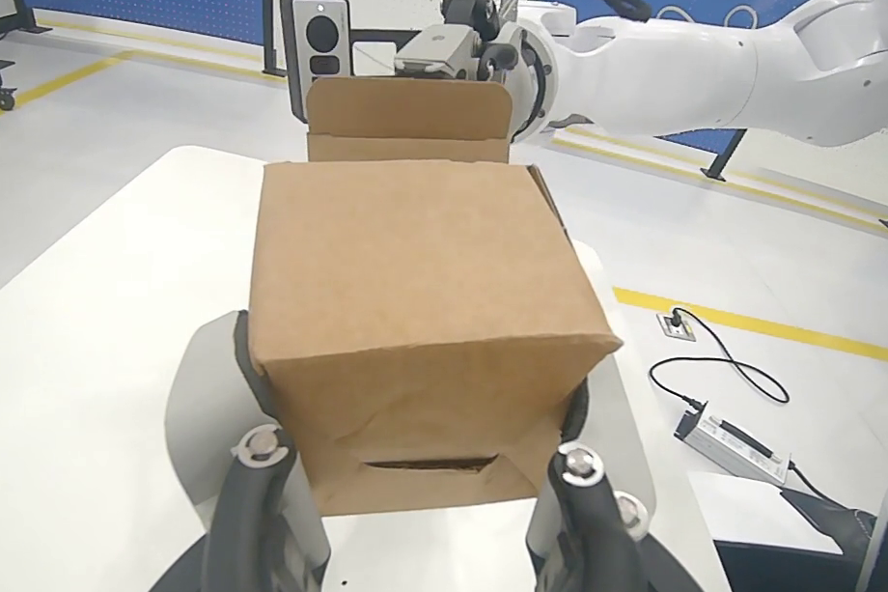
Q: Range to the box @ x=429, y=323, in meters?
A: Its depth is about 0.101 m.
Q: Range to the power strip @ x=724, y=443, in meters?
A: Its depth is about 1.178 m.
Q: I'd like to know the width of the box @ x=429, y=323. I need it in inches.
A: About 3.2 in, judging by the image.
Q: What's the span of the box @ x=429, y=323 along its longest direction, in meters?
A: Probably 0.138 m.
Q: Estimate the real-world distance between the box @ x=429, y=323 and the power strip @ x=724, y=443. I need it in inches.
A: 53.0 in or so.
